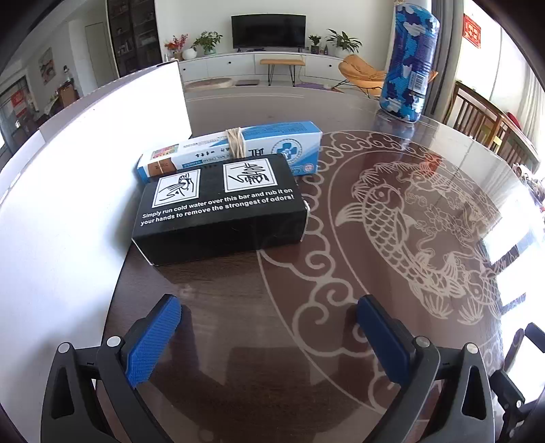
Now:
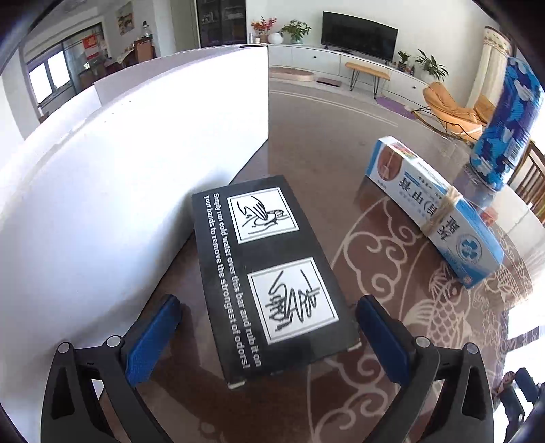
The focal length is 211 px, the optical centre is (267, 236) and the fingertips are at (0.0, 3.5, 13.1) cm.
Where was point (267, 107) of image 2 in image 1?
[186, 111]
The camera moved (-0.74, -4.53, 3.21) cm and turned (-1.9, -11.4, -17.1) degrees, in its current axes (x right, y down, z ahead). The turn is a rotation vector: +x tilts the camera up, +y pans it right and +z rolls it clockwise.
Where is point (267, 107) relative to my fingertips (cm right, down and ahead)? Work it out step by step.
Match in image 1: (186, 111)
Lens distortion: too large to triangulate
Depth by eye ≈ 17.0 cm
Right of the camera ≈ 0.0 cm
Down from the camera ≈ -12.0 cm
Offset = (right, down, depth) - fingertips = (0.0, -12.0, 17.0) - (0.0, 3.5, 13.1) = (0.0, -15.5, 3.9) cm
Between the fingers? no
